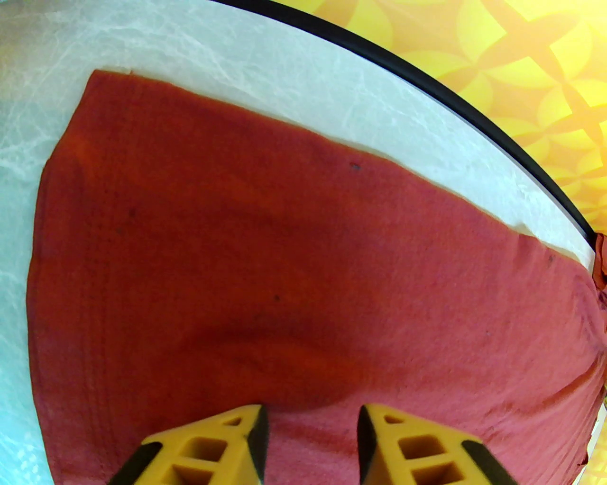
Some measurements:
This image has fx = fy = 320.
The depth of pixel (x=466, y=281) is 6 in.
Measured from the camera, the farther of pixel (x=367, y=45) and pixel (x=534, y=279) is pixel (x=534, y=279).
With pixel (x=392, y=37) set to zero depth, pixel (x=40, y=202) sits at -2 in.
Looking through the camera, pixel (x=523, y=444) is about 7 in away.
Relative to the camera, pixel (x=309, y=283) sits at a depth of 4 in.
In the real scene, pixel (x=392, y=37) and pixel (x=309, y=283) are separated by 5 in, point to point.
